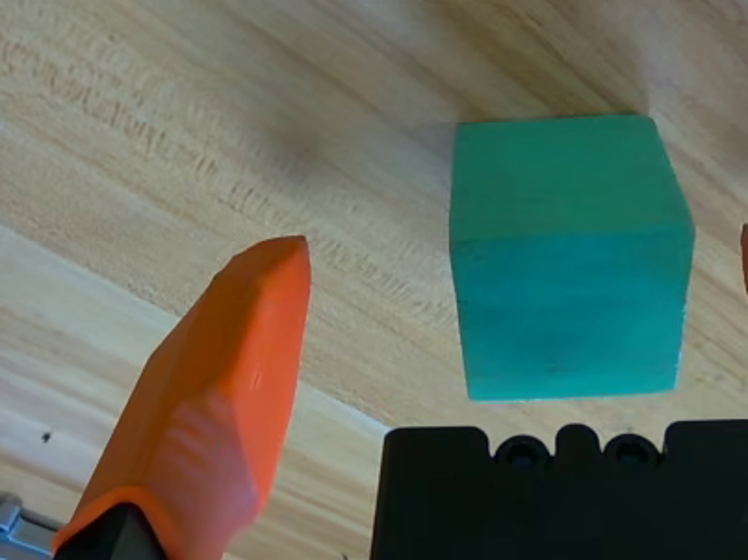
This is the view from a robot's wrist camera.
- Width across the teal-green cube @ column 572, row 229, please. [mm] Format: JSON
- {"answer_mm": 39}
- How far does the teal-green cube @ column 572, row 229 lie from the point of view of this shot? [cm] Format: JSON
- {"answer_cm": 12.0}
